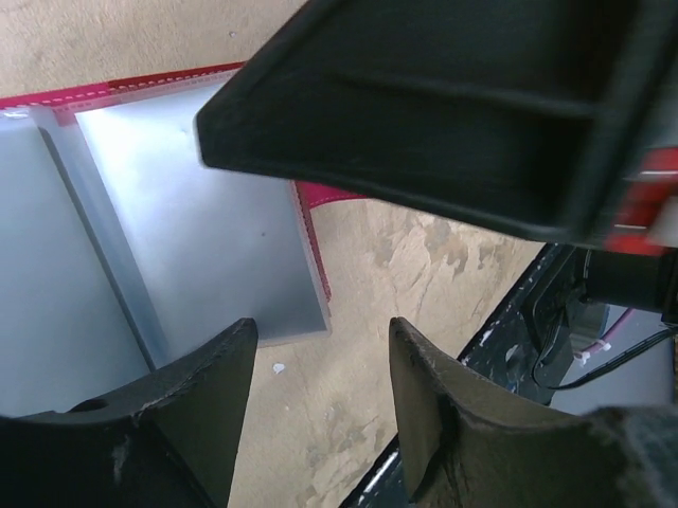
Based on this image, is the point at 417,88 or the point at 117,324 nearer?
the point at 417,88

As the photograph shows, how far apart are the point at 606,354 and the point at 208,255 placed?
440 mm

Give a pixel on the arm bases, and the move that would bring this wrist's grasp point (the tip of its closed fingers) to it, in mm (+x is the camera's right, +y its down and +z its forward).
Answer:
[530,307], offset (152, 14, 169)

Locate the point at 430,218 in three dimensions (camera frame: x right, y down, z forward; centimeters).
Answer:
(5.0, -2.3, 24.1)

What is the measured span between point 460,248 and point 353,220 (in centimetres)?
9.3

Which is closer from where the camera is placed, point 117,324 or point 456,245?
point 117,324

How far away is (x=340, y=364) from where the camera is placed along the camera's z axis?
0.212 m

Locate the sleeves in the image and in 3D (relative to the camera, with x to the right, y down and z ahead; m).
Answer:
[196,212], at (-0.049, -0.015, 0.137)

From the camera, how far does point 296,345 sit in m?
0.192

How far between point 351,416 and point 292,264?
0.375 ft

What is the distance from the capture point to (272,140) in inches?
3.39

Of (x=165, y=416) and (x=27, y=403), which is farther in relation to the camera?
(x=27, y=403)

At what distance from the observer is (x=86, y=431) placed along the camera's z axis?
48 mm

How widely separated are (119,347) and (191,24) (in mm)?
113

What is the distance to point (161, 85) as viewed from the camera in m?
0.138

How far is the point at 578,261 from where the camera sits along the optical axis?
1.154 ft

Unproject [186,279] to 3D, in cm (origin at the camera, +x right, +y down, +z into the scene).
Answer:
(-5.4, 0.8, 14.1)

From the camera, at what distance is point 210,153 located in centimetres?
9.1

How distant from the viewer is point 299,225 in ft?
0.474
